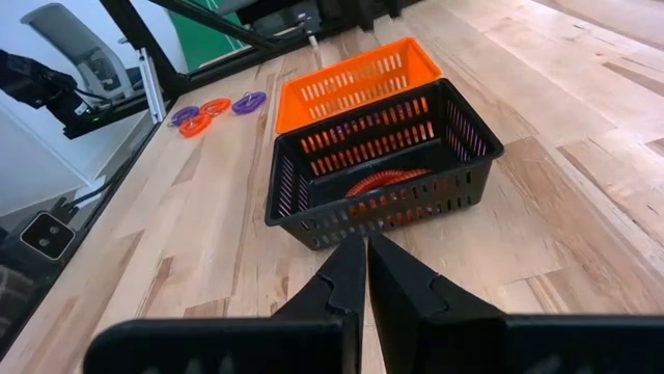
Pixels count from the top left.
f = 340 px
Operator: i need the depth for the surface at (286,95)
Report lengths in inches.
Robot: 14.3 inches
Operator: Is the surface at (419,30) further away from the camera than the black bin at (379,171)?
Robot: Yes
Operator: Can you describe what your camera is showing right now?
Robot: A black slatted basket with an orange coil inside sits in front of an orange basket on a wooden tabletop, with a few purple and orange coils off to the left and my dark gripper at the bottom.
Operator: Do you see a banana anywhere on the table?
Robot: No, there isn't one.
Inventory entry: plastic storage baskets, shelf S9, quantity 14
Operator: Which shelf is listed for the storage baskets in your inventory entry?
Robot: Shelf S9
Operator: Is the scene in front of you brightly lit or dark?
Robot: Brightly lit
